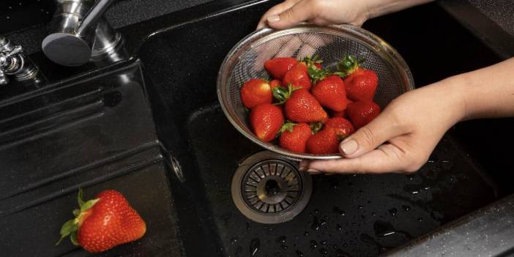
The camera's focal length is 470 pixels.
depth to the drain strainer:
61.5 centimeters.
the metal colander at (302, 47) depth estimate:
61.2 centimeters.
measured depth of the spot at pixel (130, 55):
57.5 centimeters.
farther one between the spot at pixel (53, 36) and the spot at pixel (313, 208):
The spot at pixel (313, 208).
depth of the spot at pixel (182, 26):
59.9 centimeters.
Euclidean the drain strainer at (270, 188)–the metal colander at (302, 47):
18.9 centimeters.
